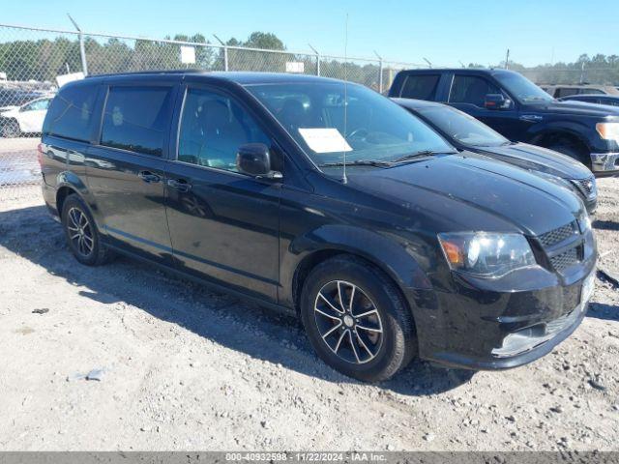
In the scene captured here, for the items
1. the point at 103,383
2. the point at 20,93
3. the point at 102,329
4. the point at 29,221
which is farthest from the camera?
the point at 20,93

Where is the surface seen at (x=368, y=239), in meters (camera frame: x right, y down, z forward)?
(0.34, 0.04, 2.92)

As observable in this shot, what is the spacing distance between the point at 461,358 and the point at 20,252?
5080mm

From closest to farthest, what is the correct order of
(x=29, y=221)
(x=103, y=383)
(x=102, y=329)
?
1. (x=103, y=383)
2. (x=102, y=329)
3. (x=29, y=221)

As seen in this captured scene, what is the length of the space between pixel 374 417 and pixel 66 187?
4.01m

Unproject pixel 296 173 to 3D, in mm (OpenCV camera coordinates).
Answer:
(-83, -373, 3273)

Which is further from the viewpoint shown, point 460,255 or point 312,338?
point 312,338

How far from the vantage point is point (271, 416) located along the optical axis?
291cm

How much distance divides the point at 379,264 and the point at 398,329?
0.39 meters

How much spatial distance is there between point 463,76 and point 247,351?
6.95m

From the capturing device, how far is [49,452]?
8.67ft

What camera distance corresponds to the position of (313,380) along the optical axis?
10.6 ft

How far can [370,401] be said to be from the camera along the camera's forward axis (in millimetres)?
3037

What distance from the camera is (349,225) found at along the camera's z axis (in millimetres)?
3000

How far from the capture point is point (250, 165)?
326cm

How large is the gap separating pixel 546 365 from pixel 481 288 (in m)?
1.13

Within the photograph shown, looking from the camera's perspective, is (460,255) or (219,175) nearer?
(460,255)

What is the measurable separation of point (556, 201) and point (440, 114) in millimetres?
3834

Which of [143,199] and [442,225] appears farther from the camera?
[143,199]

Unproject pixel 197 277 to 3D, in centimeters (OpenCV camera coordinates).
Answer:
(-88, 36, 407)

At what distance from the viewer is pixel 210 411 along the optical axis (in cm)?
296

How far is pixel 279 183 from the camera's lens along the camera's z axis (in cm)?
333

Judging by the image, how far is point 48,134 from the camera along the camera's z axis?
5457 millimetres
